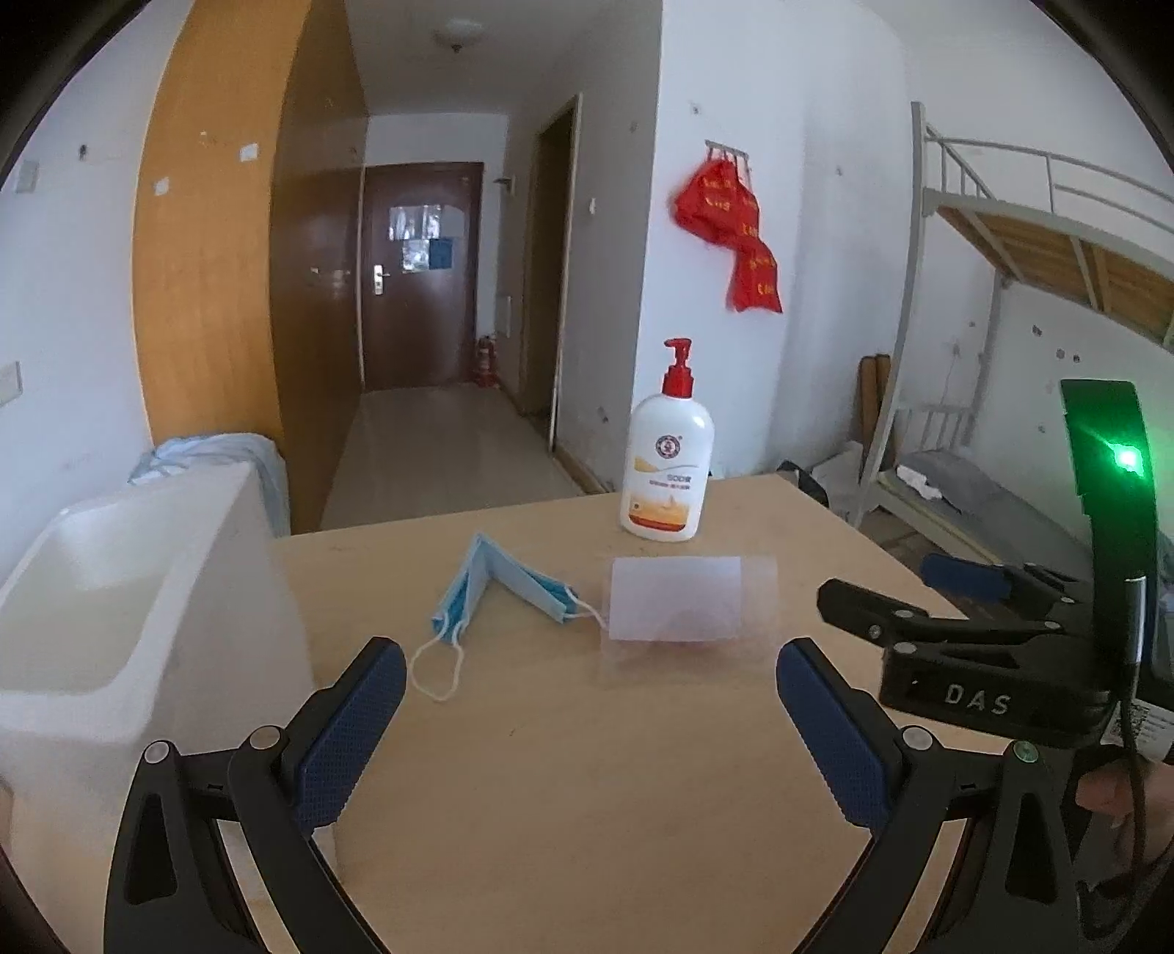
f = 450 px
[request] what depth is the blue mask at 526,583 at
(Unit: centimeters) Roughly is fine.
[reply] 34 cm
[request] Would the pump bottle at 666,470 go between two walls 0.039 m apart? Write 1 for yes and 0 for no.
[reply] 0
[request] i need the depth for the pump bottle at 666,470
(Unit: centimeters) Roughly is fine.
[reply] 41 cm
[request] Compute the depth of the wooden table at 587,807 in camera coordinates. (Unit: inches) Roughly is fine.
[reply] 8 in
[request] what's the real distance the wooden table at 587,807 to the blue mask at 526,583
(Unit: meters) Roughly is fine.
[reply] 0.18 m
